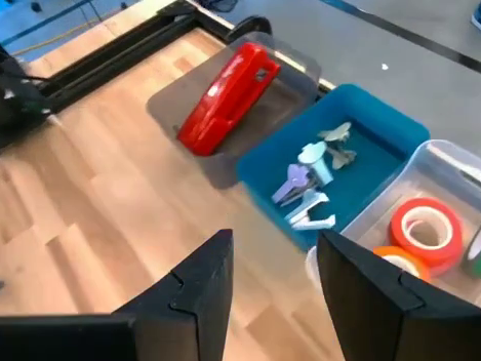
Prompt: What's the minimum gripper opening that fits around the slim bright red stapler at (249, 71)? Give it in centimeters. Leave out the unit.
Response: 5.9

